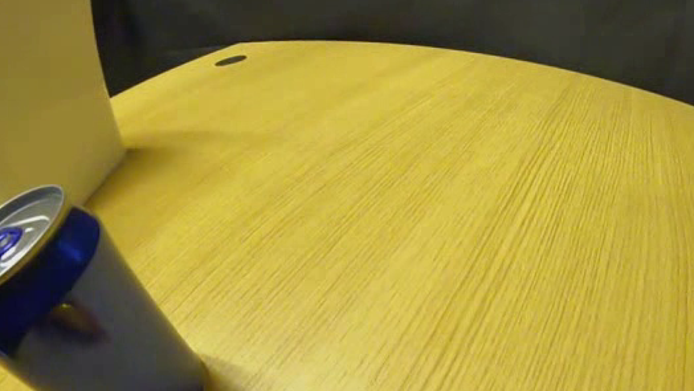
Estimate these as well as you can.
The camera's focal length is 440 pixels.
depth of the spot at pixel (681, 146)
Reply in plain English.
Roughly 35.3 cm from the viewpoint.
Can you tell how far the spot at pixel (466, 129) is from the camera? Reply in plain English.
Somewhere near 37.1 cm.
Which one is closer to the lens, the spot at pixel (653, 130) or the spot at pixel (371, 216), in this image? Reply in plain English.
The spot at pixel (371, 216), by the look of it.
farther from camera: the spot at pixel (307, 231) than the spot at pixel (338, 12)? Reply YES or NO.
NO
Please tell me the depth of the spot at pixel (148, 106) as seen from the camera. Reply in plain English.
Its depth is about 56.2 cm.
